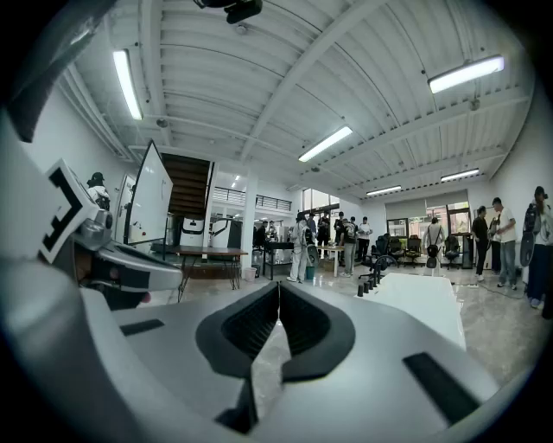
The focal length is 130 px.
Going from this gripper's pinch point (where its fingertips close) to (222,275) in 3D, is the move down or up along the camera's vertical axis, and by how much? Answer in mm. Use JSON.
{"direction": "down", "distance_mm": 1233}

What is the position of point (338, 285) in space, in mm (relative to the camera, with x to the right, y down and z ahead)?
(1324, 1470, 2493)

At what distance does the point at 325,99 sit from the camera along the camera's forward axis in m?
1.460

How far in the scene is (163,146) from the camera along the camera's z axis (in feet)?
7.162

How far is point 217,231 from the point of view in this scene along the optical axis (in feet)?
10.283

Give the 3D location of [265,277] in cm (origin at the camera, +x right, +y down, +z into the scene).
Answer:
(-28.3, 145.9, 304.6)

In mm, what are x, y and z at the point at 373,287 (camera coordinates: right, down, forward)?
(906, 653, 975)

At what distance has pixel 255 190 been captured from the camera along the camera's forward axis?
321.6cm

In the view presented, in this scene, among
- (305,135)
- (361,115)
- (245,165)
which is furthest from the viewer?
(245,165)

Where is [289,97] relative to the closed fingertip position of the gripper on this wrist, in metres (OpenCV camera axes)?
(0.179, -1.803, 1.381)

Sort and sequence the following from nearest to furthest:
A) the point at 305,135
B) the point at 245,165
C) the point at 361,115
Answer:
the point at 361,115 → the point at 305,135 → the point at 245,165

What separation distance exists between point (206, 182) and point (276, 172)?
6.861 feet

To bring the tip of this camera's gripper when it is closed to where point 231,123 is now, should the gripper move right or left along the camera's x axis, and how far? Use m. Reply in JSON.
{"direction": "left", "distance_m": 0.836}

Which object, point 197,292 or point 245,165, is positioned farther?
point 245,165

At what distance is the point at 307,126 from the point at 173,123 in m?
2.584

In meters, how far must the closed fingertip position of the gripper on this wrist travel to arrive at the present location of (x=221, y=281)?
2.928

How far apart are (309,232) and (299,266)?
2.680 ft

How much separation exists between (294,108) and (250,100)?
0.691 m

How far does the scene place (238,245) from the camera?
3294 mm

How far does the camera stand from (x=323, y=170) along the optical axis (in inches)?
128.70

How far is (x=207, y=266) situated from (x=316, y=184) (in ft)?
13.442

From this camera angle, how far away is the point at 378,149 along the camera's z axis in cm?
226.2

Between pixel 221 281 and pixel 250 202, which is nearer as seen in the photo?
pixel 221 281

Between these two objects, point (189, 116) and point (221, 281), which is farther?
point (221, 281)

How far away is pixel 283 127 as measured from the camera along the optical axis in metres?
2.124

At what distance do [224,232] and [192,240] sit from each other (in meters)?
1.017

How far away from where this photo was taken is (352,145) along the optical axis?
2.361 meters
